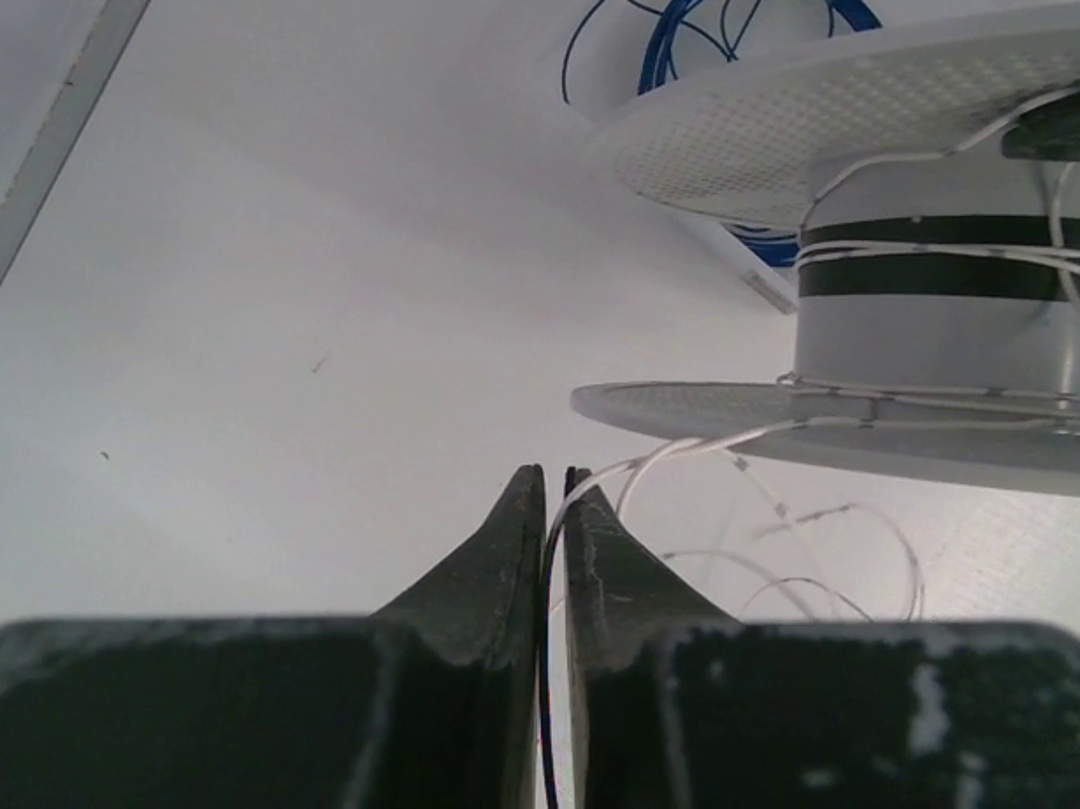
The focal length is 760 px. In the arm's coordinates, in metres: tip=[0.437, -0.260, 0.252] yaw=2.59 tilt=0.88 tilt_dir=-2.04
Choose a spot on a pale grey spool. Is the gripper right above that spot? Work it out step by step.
Pale grey spool: at (973, 300)
Going straight down, the gripper lands at: (606, 421)
Error right in the picture ≈ 0.088 m
Error up in the picture ≈ 0.036 m
Picture right, in the arm's axes = (cos(yaw), sin(yaw)) = (cos(2.59), sin(2.59)) = (-0.852, 0.524)
Picture up, in the arm's axes = (-sin(yaw), cos(yaw)) = (-0.524, -0.852)
Move = error right × picture right + error up × picture up = 0.088 × (-0.852, 0.524) + 0.036 × (-0.524, -0.852) = (-0.094, 0.015) m
Target = tip + move = (0.437, -0.260) + (-0.094, 0.015) = (0.343, -0.245) m
Distance to move = √((-0.094)² + 0.015²) = 0.095 m
Lined up (within 0.02 m)? 0.095 ≥ 0.02, so no
